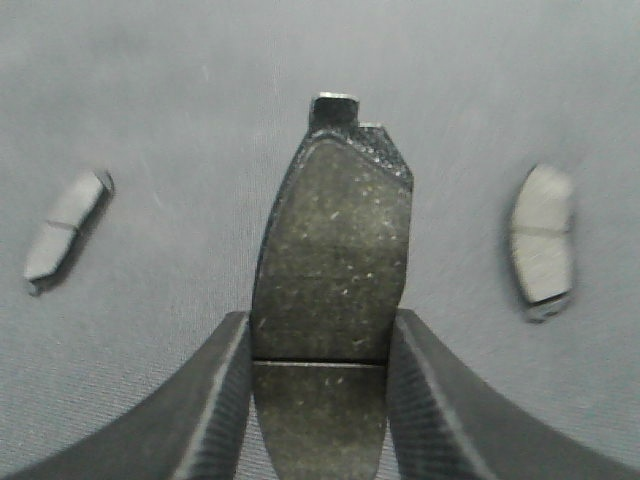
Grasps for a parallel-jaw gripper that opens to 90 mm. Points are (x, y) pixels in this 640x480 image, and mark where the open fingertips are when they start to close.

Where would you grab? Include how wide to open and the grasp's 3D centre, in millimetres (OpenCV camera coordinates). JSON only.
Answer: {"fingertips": [[505, 240], [589, 253]], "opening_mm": 50, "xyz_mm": [145, 15, 316]}

